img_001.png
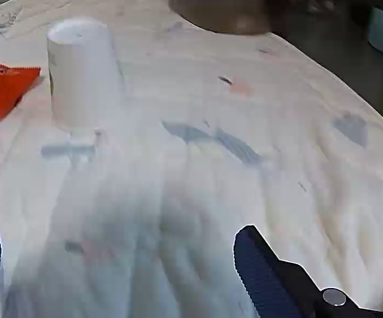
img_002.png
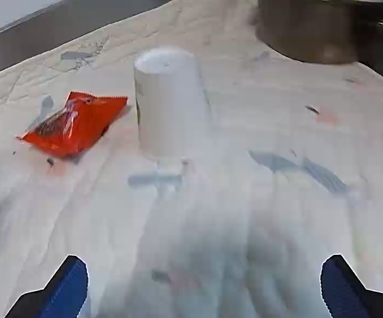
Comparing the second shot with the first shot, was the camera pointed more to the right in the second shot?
No
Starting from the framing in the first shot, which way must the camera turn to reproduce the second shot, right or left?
Left
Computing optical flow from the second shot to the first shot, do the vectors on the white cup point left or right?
Left
